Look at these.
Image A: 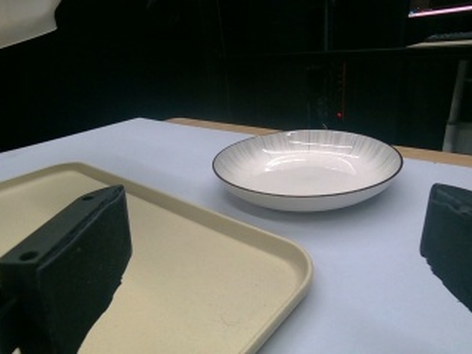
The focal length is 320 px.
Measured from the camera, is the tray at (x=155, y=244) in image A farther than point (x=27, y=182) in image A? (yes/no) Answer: No
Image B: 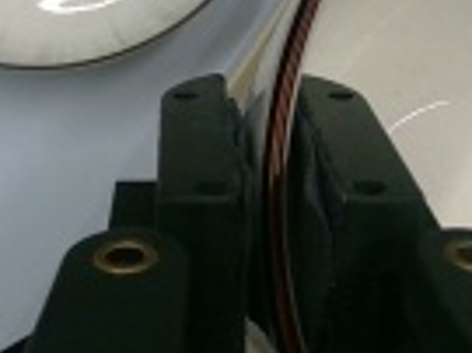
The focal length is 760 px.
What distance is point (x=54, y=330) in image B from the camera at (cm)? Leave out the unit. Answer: 6.1
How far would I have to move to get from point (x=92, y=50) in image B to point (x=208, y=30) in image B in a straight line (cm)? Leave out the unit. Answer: 5.5
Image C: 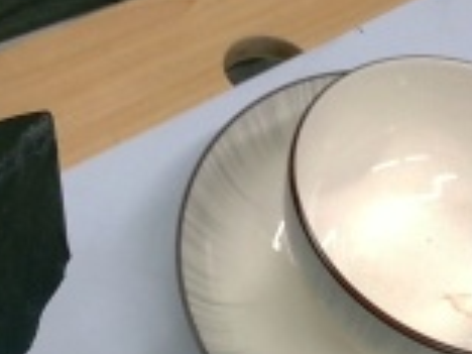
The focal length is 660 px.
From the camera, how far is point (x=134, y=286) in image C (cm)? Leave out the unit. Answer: 25.7
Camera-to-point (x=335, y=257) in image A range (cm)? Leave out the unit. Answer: 21.9
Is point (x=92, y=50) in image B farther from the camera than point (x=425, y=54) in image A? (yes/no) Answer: No
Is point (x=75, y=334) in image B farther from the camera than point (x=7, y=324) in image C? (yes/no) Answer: No
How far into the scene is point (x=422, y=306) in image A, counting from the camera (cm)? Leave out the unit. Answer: 17.4
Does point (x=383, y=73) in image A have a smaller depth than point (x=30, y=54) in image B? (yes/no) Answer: No
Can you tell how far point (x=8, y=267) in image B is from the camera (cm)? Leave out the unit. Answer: 30.2
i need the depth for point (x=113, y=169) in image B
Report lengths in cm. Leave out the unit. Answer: 31.6
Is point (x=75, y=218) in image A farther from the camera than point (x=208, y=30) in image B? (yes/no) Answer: No
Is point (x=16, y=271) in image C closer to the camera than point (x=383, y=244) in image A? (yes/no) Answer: Yes
